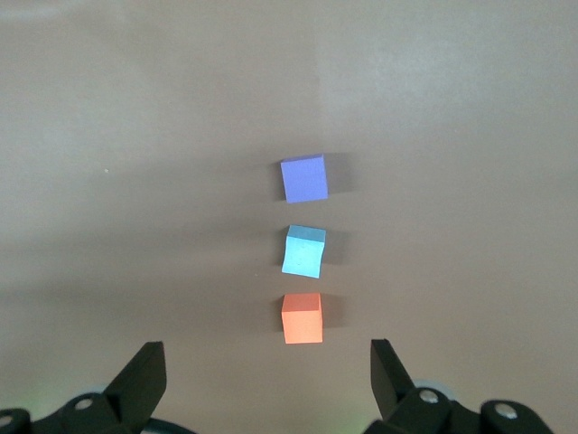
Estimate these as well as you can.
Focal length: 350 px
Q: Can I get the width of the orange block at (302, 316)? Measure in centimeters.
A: 6.4 centimeters
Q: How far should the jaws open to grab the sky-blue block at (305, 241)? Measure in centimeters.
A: 5.6 centimeters
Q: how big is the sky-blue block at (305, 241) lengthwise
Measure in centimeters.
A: 7.9 centimeters
